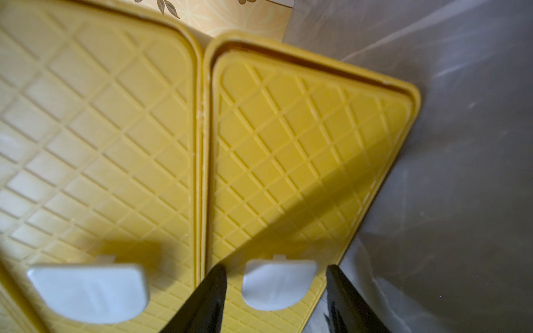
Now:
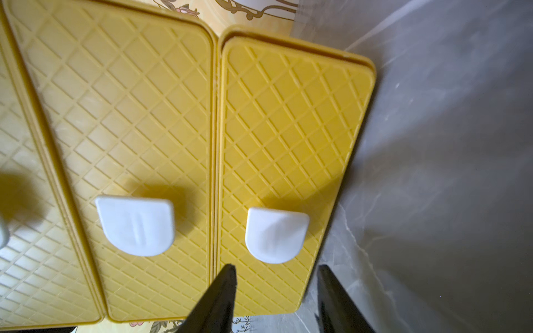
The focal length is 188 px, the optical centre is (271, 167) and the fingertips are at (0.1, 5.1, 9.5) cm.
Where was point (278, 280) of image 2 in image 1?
[282, 321]
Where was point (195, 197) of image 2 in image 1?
[174, 251]
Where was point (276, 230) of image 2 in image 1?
[278, 281]
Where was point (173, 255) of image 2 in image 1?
[149, 310]
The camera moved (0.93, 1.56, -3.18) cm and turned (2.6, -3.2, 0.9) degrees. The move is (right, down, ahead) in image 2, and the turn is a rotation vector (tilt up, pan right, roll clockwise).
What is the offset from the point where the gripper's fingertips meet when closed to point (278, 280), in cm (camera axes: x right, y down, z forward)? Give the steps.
Same point in image 1: (282, 321)
Lens distortion: small
Without the rotation = (282, 321) rotated by (-2.6, 3.2, -0.9) degrees = (296, 336)
Parallax in y = 336 - 280 = 56 px
Pixels from centre = 336 - 167 = 169 px
Depth = (focal length · move down - pixels from centre · move ahead) / parallax = (188 · 1.56 - 169 · (-3.18)) / 56 = (293.28 - (-537.42)) / 56 = 830.7 / 56 = 14.8 cm
Right of the camera ≈ 0.5 cm
Down from the camera ≈ 8.3 cm
From the fingertips = (right, down, depth) - fingertips = (0.5, 8.3, 14.8) - (0.1, 5.1, 9.5) = (0.4, 3.2, 5.3) cm
Is that point where the fingertips would close? no
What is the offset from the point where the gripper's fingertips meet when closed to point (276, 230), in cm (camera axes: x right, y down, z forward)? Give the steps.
Same point in image 1: (278, 281)
Lens distortion: small
Without the rotation = (278, 281) rotated by (-2.6, 3.2, -0.9) degrees = (291, 293)
Parallax in y = 293 - 230 = 63 px
Pixels from centre = 293 - 167 = 126 px
Depth = (focal length · move down - pixels from centre · move ahead) / parallax = (188 · 1.56 - 126 · (-3.18)) / 63 = (293.28 - (-400.68)) / 63 = 693.96 / 63 = 11.0 cm
Right of the camera ≈ 0.3 cm
Down from the camera ≈ 3.5 cm
From the fingertips = (right, down, depth) - fingertips = (0.3, 3.5, 11.0) - (0.1, 5.1, 9.5) = (0.2, -1.6, 1.5) cm
Is that point where the fingertips would close? no
